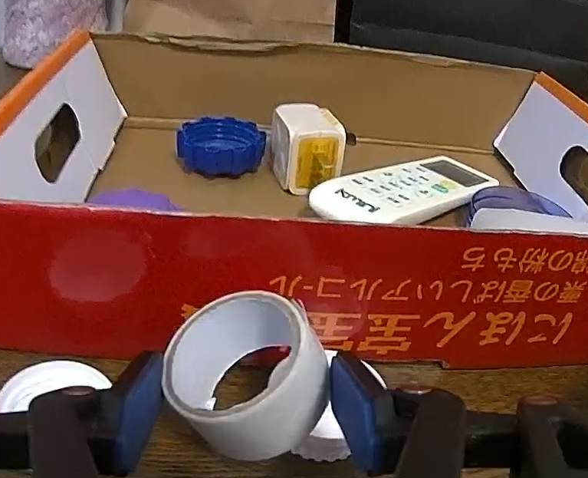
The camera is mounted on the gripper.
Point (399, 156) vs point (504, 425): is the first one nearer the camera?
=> No.
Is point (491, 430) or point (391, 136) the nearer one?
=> point (491, 430)
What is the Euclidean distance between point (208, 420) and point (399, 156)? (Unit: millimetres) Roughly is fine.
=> 292
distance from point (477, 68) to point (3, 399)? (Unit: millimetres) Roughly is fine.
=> 354
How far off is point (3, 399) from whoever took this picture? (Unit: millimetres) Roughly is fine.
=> 161
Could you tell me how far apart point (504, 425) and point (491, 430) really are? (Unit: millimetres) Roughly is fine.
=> 3
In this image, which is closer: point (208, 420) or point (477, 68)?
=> point (208, 420)
